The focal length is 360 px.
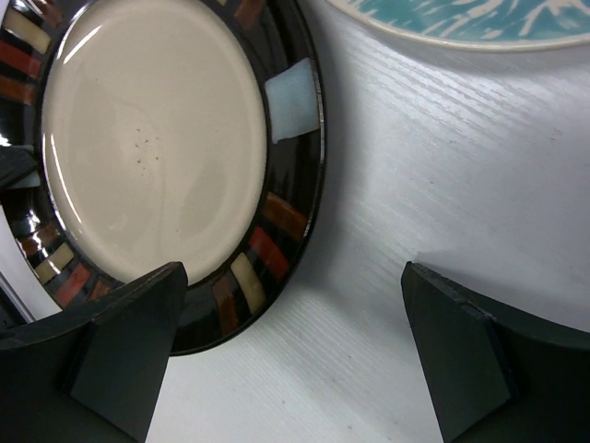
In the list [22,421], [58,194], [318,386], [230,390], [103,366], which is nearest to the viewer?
[22,421]

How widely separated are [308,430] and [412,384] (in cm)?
7.0

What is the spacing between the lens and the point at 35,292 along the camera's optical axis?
13.55 inches

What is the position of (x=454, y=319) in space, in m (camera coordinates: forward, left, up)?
(0.099, -0.045, -0.027)

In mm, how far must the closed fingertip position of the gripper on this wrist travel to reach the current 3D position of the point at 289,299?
41

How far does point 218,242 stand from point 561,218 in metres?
0.15

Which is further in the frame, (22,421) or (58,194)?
(58,194)

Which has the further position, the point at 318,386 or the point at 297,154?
the point at 318,386

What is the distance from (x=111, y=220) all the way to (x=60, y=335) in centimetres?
17.8

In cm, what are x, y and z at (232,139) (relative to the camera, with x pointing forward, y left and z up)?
(17.9, 2.9, 3.9)

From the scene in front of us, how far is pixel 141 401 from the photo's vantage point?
108mm

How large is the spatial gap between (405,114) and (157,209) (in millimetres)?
149

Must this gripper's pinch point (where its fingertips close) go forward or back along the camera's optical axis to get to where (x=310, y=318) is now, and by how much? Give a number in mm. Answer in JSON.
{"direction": "forward", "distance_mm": 30}

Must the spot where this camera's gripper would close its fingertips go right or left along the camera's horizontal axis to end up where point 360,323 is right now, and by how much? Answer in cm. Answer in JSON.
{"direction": "right", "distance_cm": 3.1}

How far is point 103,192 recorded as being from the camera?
23.4 centimetres

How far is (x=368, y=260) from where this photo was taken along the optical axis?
0.519 feet

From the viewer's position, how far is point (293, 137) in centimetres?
15.7

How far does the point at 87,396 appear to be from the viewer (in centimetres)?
8.0

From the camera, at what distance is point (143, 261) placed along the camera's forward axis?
229 mm

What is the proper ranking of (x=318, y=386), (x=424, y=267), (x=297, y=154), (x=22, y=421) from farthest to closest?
(x=318, y=386), (x=297, y=154), (x=424, y=267), (x=22, y=421)

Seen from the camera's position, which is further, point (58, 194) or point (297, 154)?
point (58, 194)

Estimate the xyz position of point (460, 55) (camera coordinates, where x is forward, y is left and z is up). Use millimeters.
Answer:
(126, -59, 57)

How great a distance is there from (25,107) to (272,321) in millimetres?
217

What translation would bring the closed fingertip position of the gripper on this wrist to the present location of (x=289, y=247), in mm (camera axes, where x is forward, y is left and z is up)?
(17, 1, 8)

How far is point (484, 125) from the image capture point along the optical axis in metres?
0.13

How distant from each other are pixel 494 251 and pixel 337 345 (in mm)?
83

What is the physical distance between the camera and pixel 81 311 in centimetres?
9.3
